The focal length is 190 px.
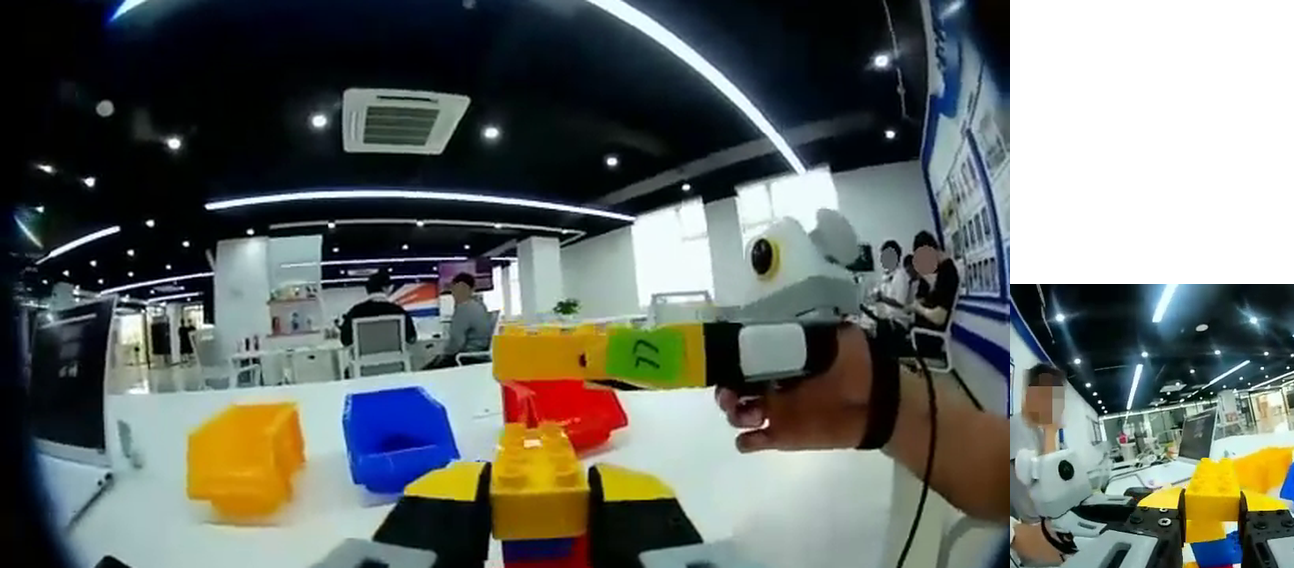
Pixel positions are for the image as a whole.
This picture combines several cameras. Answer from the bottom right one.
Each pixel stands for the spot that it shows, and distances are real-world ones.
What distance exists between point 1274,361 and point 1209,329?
238.0 cm

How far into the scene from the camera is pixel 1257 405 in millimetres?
4212

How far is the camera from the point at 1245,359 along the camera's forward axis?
13.825 feet

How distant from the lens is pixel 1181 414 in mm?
5366

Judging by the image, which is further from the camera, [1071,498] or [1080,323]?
[1080,323]

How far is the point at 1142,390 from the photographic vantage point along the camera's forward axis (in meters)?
5.636

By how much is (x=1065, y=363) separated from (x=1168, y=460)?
374.2 cm

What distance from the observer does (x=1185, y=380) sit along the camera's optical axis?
5.030m

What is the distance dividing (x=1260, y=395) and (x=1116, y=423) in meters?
4.679

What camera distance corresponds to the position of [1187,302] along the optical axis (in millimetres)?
2346

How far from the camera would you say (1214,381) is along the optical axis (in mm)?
4724

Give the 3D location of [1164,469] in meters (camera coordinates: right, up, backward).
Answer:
(0.054, -0.209, -0.879)

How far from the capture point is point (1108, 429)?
6.562 metres

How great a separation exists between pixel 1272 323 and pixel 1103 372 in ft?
13.413

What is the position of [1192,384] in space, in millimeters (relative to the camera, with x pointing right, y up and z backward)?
(1095, 1162, -4973)

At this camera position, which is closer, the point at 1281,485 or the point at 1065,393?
the point at 1281,485

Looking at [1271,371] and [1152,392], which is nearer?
[1271,371]

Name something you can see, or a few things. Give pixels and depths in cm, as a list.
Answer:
- laptop [1197, 434]: 82.8 cm
